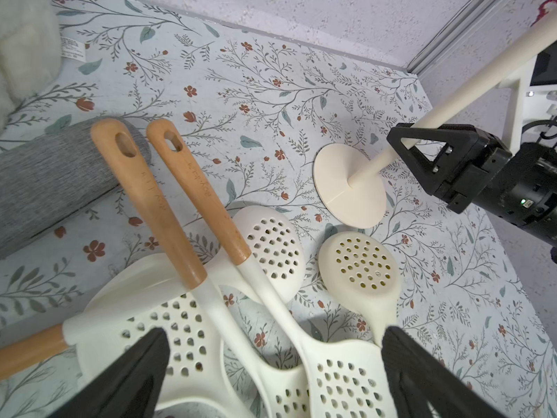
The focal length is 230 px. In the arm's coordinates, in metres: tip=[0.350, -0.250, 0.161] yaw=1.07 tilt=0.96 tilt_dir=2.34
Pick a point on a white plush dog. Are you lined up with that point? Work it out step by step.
White plush dog: pixel (11, 29)
Going straight down, the gripper lands at: (229, 331)
Offset right in the image ≈ -0.200 m
Offset up in the image ≈ 0.210 m
Image right, in the arm's axes = (cos(yaw), sin(yaw)) = (cos(1.07), sin(1.07)) = (0.480, 0.877)
Image up, in the arm's axes = (-sin(yaw), cos(yaw)) = (-0.877, 0.480)
Move = offset right · image right + offset up · image up = -0.200 · (0.480, 0.877) + 0.210 · (-0.877, 0.480) = (-0.280, -0.075) m
Target = tip + move = (0.350, -0.250) + (-0.280, -0.075) = (0.070, -0.325) m
Distance to move = √((-0.280)² + (-0.075)²) = 0.290 m
Lined up (within 0.02 m)? 0.290 ≥ 0.02, so no
